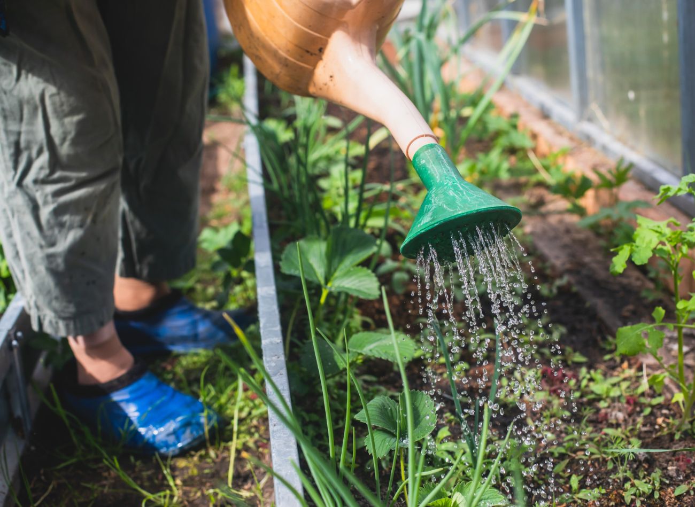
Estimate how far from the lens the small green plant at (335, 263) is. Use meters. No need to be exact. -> Somewhere near 1.65 m.
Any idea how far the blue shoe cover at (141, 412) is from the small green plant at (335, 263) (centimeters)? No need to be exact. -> They're about 38 cm apart.
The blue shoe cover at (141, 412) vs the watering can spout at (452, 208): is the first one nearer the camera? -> Nope
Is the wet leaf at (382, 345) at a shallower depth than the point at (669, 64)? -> Yep
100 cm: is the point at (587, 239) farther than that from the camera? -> Yep
